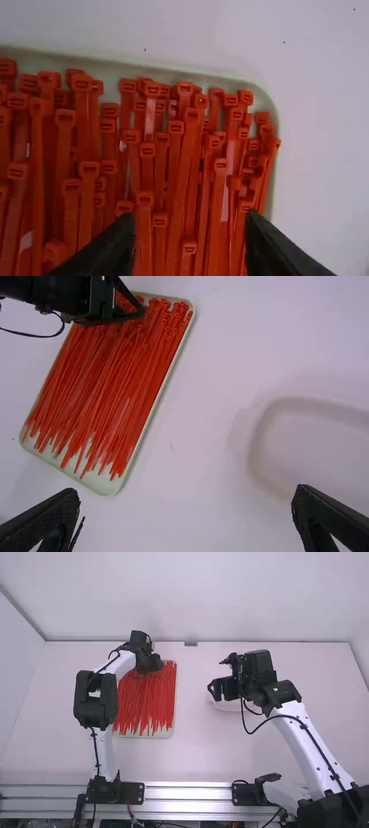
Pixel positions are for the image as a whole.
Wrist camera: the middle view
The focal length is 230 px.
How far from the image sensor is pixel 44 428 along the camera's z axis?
448 mm

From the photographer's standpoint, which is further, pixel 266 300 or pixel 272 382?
pixel 266 300

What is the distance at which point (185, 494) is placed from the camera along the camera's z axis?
1.117 ft

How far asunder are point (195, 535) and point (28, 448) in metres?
0.37

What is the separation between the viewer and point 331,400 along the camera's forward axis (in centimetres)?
27.7

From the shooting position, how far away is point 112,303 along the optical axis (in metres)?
0.31

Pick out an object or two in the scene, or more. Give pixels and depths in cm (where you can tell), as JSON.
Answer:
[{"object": "clear container", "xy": [311, 443]}, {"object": "ties", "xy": [110, 385]}, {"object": "tray", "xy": [116, 490], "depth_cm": 36.9}]

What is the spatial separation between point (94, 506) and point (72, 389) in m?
0.23

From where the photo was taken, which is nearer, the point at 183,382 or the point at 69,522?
the point at 69,522

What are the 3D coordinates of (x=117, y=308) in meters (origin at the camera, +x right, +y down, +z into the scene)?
(-0.111, -0.178, 0.368)

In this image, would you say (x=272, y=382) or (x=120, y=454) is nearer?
(x=272, y=382)

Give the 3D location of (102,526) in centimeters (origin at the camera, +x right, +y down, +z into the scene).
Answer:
(-13.5, 18.0, 36.8)

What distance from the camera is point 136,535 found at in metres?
0.35

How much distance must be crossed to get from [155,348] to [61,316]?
15.3 centimetres

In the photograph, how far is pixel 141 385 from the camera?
39.7cm

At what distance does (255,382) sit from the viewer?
1.143ft

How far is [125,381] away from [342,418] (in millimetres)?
340

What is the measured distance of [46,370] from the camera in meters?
0.49
